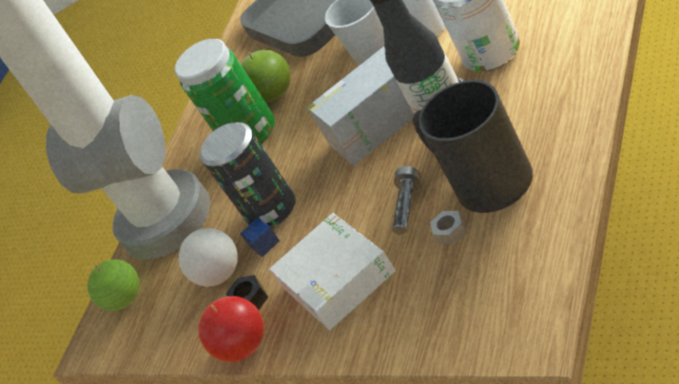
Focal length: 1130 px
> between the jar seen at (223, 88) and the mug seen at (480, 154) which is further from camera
The jar is further.
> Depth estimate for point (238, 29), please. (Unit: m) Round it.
Somewhere near 1.7 metres.
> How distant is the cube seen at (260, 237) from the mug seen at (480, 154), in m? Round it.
It's about 0.3 metres.
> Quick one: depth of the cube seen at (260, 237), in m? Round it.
It's roughly 1.3 metres from the lens.
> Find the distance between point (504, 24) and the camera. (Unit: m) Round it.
Its depth is about 1.3 metres.
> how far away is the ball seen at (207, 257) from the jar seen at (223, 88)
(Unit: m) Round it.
Somewhere around 0.2 metres.
